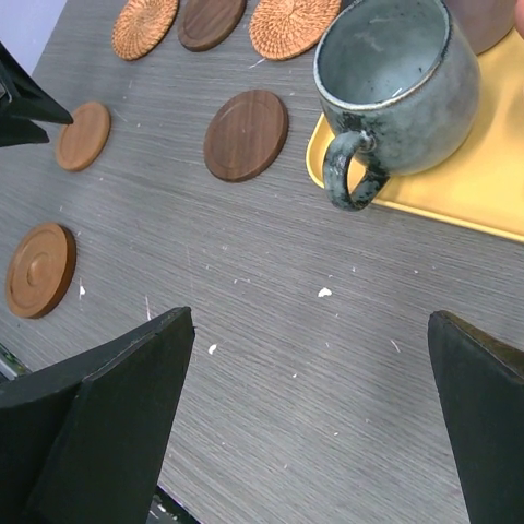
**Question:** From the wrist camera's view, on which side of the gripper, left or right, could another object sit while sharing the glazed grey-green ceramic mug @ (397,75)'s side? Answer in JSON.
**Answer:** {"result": "right"}

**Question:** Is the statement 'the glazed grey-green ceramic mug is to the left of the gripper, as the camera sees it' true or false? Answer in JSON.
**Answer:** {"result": "false"}

